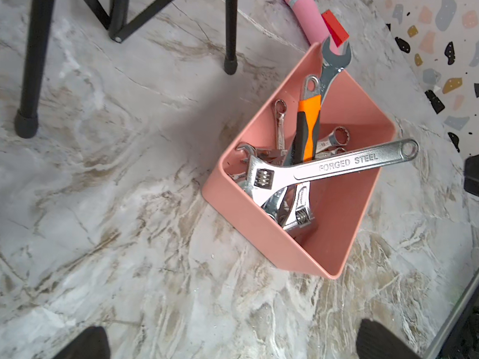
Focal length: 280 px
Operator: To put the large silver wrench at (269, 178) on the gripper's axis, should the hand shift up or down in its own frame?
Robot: down
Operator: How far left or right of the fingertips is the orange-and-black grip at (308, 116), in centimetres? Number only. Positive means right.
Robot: 8.5
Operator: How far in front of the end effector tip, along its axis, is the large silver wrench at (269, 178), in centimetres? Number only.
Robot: 21.0
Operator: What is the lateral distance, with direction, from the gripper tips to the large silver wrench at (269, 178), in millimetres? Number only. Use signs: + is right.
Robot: 39
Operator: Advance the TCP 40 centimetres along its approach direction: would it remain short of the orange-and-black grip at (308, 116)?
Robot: No.
